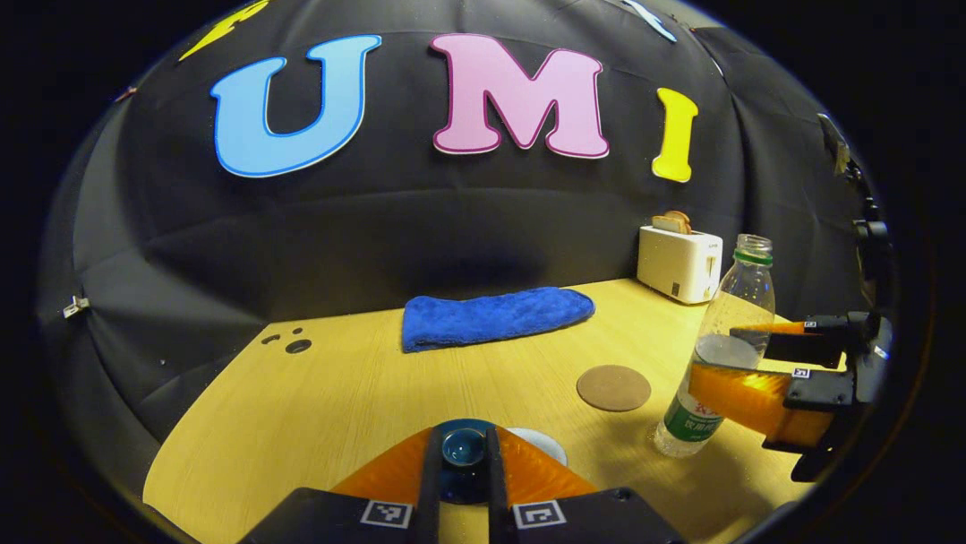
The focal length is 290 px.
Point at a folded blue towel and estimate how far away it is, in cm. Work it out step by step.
Location: (498, 316)
Edge pixels: (402, 325), (593, 303)
Size in the image = √((593 - 402)² + (325 - 303)²) = 192 px
Actual size ≈ 33.5 cm
Depth = focal length · actual size / size in the image = 290 · 33.5 / 192 = 50.6 cm
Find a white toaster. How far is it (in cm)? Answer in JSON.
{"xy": [679, 262], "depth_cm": 45.6}
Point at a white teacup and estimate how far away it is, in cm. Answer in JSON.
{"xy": [542, 439], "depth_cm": 19.6}
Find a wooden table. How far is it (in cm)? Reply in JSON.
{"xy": [315, 410], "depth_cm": 31.1}
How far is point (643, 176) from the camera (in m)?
0.485
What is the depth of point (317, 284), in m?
0.515
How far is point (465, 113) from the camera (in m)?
0.383
